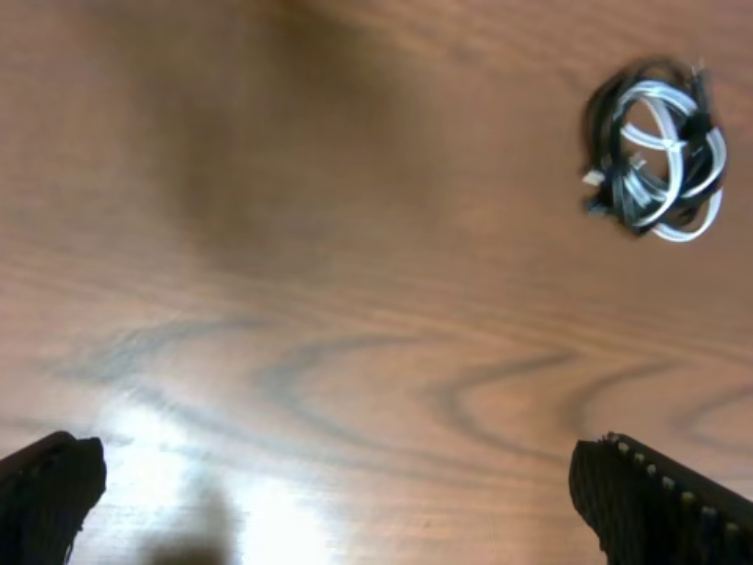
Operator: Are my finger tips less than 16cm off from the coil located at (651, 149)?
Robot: No.
